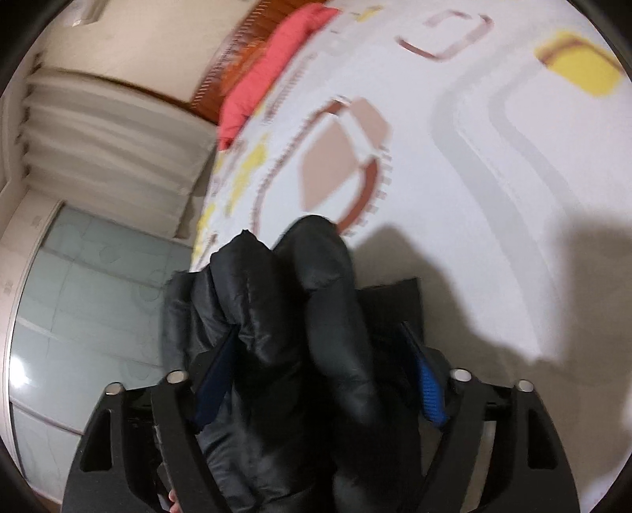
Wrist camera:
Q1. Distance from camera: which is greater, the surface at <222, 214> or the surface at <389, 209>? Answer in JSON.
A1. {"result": "surface at <222, 214>"}

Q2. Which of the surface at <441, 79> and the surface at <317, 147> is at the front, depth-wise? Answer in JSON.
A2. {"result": "surface at <441, 79>"}

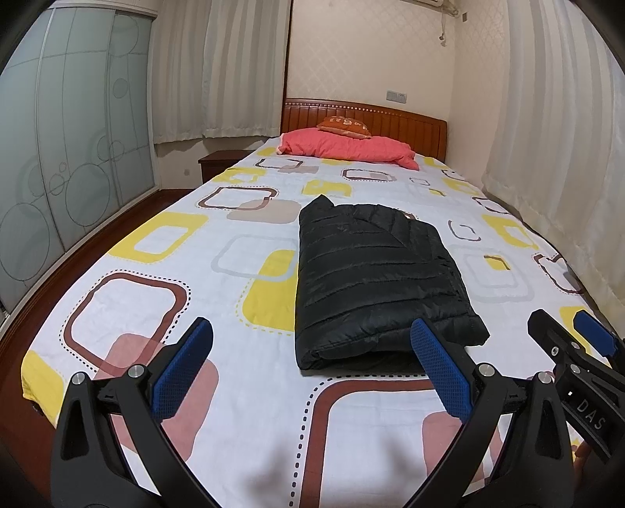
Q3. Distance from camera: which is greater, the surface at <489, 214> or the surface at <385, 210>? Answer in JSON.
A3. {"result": "surface at <489, 214>"}

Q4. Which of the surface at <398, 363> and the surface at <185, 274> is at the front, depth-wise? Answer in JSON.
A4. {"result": "surface at <398, 363>"}

